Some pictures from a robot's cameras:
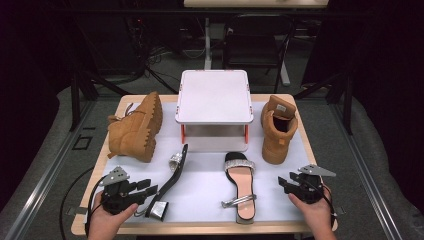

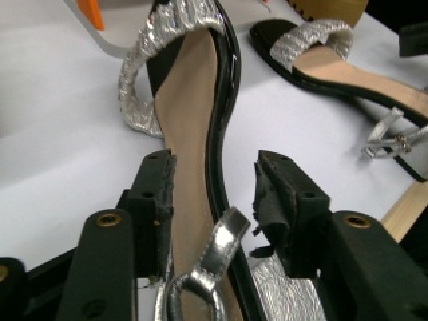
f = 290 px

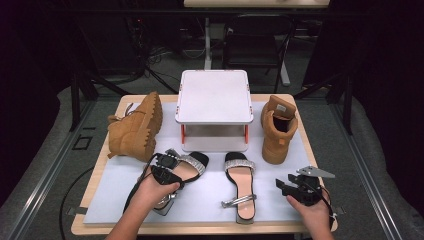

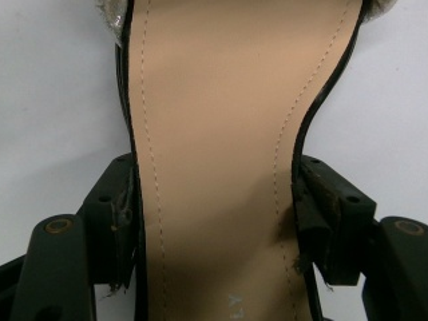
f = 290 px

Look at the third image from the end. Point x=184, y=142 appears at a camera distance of one hundred eighty-three millimetres.
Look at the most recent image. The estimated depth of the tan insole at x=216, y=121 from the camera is eighty millimetres.
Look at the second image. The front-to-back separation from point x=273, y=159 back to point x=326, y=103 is two hundred seventeen millimetres.
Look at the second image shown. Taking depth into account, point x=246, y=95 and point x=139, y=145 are one hundred twenty-four millimetres apart.
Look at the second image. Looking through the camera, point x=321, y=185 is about two hundred forty-five millimetres away.
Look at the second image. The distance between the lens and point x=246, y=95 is two hundred eighty-four millimetres.
